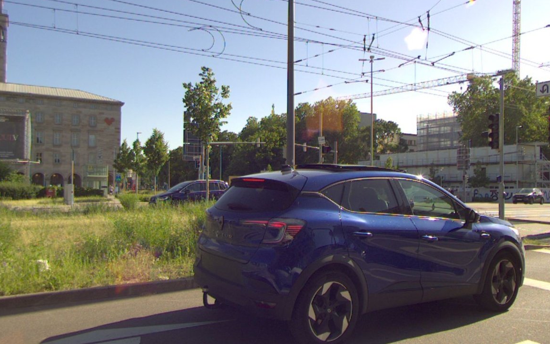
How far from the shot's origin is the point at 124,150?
55.2 metres

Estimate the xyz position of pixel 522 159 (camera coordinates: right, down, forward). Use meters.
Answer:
(38.04, -1.84, 74.41)

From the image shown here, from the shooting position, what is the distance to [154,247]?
7878mm

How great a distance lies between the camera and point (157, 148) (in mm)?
42417

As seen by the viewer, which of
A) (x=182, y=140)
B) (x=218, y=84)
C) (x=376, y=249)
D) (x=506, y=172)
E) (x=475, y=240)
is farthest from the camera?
(x=506, y=172)

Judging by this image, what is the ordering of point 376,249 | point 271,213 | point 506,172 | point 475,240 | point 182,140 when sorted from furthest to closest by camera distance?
point 506,172 → point 182,140 → point 475,240 → point 376,249 → point 271,213

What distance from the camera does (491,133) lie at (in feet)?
50.4

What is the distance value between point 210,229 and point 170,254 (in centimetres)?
331

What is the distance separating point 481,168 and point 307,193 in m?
77.3

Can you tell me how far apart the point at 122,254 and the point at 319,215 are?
409cm

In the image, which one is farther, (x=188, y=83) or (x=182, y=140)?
(x=182, y=140)

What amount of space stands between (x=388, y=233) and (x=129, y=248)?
14.5 feet

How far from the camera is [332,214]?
14.1 feet

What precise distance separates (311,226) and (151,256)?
4.30 m

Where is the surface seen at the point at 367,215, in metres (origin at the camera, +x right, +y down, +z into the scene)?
(0.87, 0.40, 4.47)

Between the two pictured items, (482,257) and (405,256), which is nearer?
(405,256)

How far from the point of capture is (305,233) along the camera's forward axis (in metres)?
4.04

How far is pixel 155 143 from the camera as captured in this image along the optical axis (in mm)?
42099

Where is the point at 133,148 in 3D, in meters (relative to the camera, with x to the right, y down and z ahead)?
(-15.11, -2.37, 49.34)

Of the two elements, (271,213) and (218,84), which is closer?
(271,213)

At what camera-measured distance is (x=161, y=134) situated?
43.1 meters

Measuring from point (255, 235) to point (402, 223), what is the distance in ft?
5.21

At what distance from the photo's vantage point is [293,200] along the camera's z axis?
13.7ft
